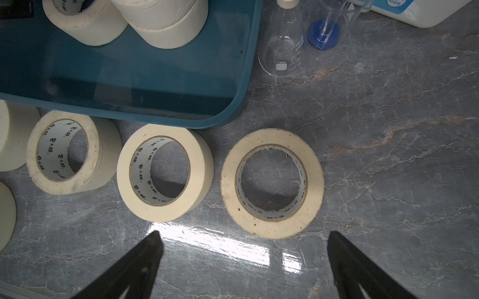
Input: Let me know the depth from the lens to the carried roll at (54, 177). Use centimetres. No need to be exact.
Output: 23
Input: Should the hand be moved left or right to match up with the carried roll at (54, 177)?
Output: left
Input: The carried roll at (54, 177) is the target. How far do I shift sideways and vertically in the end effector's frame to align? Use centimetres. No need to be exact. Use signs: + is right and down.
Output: (-26, 5)
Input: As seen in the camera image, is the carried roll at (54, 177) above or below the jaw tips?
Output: above
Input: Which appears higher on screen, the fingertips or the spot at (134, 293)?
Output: the fingertips
